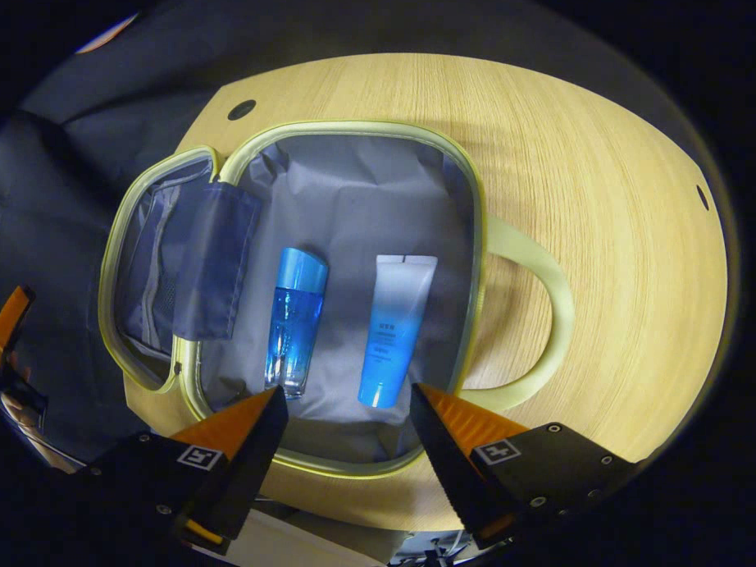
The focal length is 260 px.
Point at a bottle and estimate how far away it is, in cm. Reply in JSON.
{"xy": [303, 270], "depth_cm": 21.1}
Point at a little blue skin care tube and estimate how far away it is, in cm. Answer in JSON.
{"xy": [402, 272], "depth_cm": 18.6}
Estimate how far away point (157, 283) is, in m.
0.268
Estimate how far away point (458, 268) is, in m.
0.183
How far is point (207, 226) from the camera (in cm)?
20.5
